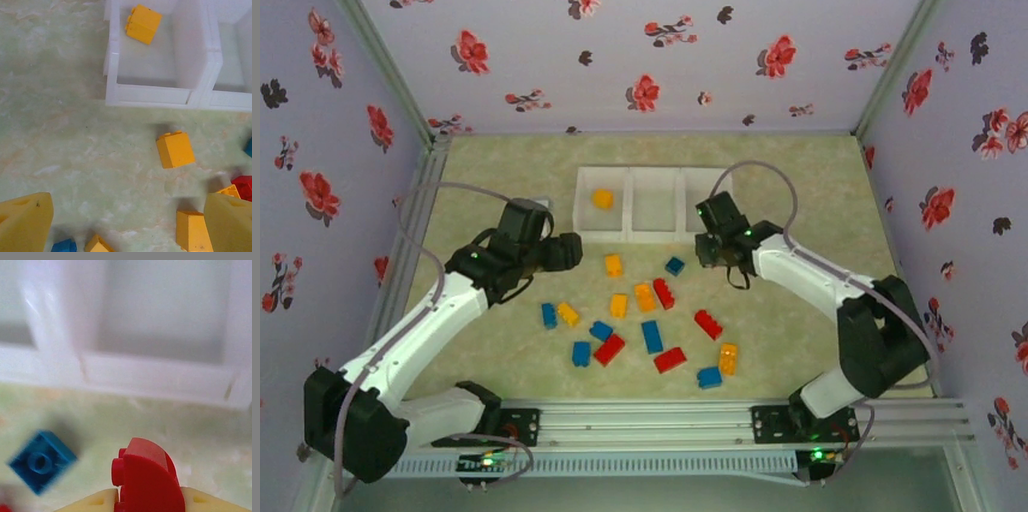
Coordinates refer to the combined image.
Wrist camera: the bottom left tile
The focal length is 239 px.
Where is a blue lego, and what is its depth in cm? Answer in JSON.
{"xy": [42, 460], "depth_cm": 16.5}
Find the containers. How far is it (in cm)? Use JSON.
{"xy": [154, 372], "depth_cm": 14.2}
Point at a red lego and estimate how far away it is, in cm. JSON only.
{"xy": [152, 474], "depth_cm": 7.4}
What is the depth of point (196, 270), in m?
0.191
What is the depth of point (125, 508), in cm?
7.5
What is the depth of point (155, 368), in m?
0.141
